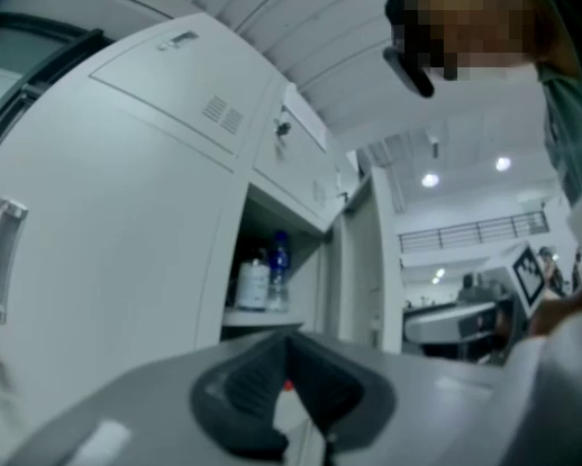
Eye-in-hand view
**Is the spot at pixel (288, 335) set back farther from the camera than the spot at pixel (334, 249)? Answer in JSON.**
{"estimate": false}

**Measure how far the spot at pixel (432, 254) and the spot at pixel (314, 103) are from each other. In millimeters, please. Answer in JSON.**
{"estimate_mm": 6347}

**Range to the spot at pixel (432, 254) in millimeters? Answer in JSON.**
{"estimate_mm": 5073}

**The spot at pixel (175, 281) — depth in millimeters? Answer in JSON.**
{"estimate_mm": 156}

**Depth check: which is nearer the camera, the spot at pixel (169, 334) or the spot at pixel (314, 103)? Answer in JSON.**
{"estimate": "spot at pixel (169, 334)"}

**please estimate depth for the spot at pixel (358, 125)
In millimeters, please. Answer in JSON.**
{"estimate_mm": 1398}

